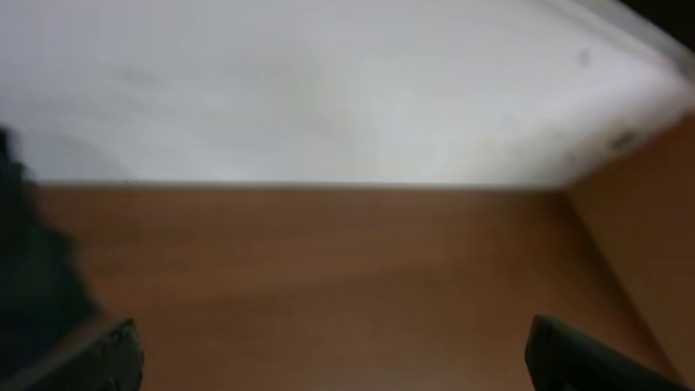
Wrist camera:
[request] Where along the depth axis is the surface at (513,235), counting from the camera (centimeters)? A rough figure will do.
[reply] The surface at (513,235) sits about 87 cm away.
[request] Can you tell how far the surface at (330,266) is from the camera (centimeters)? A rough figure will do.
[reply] It's 57 cm away.
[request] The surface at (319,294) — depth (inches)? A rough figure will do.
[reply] The camera is 21 in from the surface at (319,294).
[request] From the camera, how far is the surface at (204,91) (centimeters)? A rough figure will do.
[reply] Somewhere near 39 cm.
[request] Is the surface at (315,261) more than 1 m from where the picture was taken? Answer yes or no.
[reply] no
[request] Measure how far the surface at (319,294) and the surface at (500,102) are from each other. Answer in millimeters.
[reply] Roughly 383 mm in a straight line.
